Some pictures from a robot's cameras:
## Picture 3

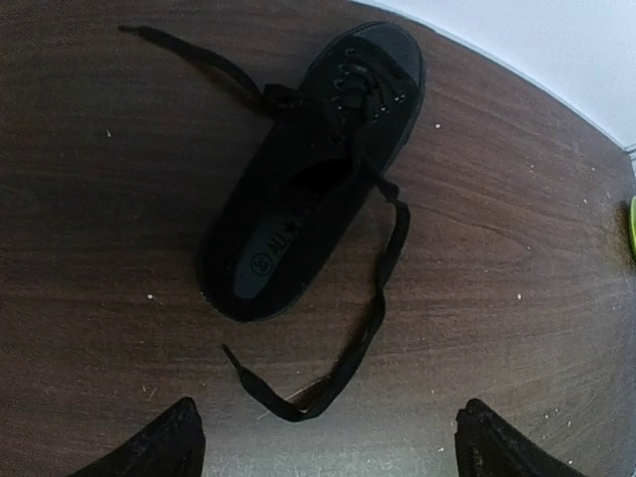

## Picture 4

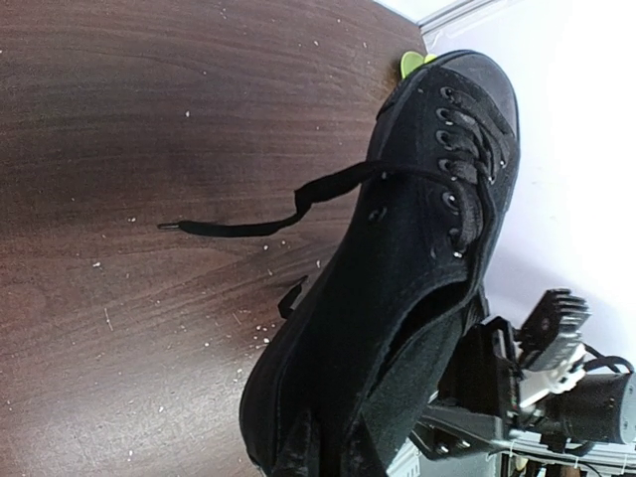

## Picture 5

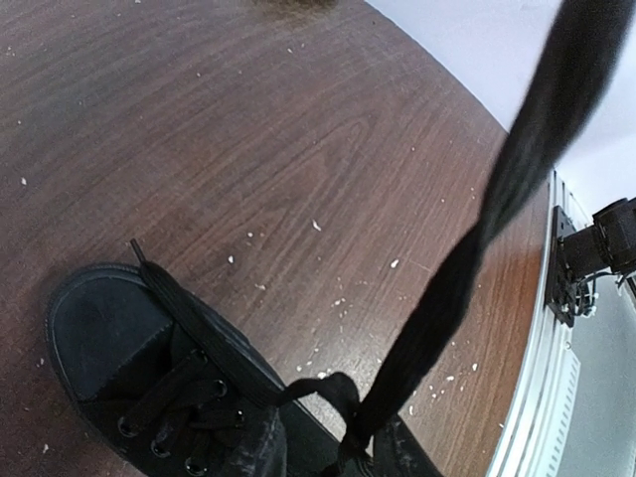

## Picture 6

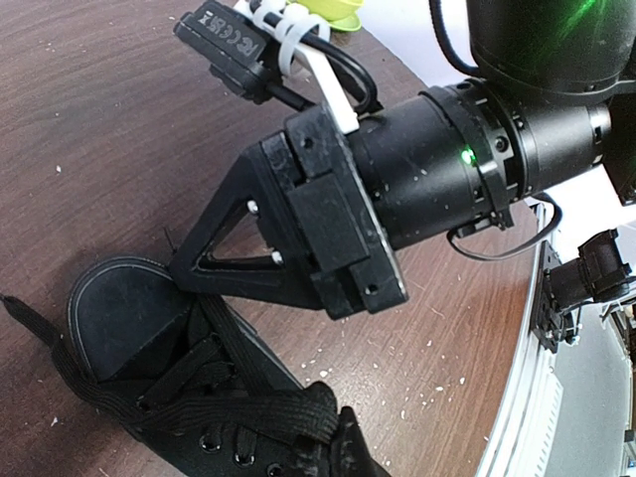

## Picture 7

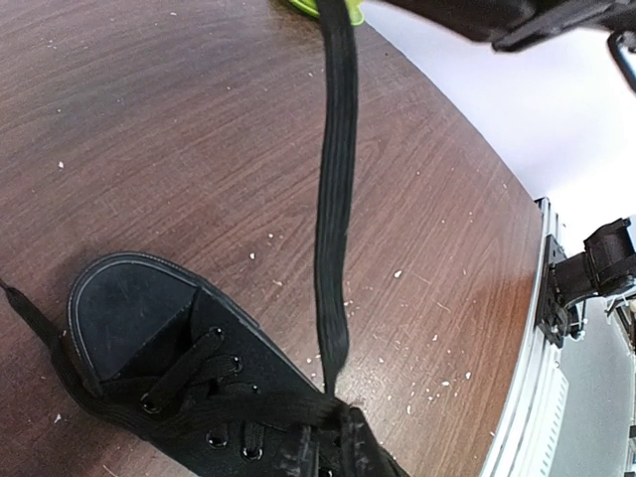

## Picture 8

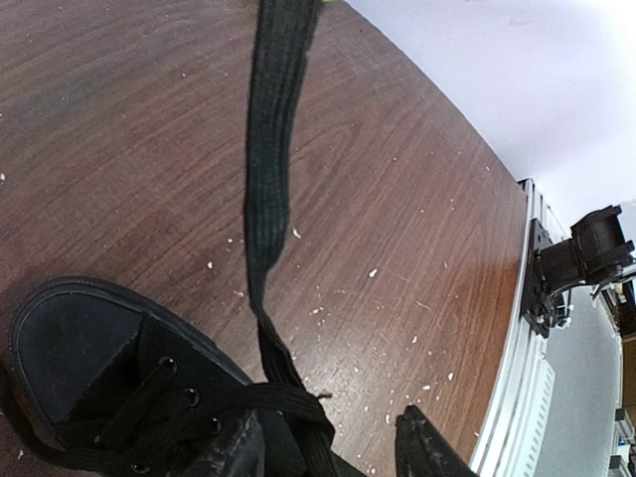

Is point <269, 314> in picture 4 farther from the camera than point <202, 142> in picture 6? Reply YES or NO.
YES
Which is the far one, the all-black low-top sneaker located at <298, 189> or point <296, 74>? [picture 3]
point <296, 74>
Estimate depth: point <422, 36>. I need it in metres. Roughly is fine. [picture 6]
0.48
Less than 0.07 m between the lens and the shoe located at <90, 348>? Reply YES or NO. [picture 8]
NO
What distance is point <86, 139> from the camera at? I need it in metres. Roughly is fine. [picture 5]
0.18
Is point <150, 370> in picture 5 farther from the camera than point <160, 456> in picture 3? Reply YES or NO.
YES
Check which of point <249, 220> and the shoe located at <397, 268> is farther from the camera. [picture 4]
point <249, 220>
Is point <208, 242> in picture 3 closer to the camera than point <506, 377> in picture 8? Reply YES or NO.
YES
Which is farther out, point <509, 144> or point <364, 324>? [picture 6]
point <364, 324>
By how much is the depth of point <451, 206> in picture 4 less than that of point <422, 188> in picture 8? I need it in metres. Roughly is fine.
0.23
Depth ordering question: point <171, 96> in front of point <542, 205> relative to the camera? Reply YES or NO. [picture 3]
YES
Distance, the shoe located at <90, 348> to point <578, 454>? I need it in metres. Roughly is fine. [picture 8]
0.61
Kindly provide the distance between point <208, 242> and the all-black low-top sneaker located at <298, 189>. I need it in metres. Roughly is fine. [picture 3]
0.06
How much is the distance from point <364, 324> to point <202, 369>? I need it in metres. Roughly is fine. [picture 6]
0.14
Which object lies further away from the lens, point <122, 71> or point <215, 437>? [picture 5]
point <122, 71>
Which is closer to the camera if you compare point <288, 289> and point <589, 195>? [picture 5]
point <288, 289>
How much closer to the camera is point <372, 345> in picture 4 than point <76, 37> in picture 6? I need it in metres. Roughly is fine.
0.13
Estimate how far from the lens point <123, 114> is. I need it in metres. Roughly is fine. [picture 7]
0.21
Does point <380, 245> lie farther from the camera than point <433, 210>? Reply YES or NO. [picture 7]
NO
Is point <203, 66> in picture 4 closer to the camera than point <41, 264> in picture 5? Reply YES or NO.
NO
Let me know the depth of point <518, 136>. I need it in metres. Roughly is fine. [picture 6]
0.10
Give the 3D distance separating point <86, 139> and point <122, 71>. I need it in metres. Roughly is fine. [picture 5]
0.07
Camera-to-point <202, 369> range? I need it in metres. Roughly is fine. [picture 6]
0.14
